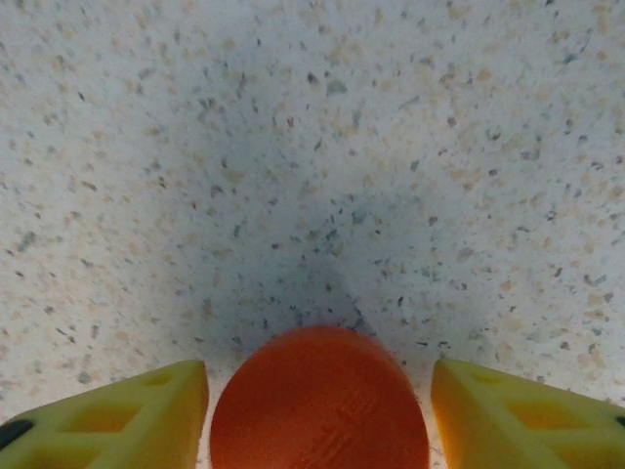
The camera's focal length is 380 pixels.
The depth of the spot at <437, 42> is 0.100 m.
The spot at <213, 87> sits 0.107 m from the camera.
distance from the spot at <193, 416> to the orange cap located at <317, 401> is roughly 0.028 m
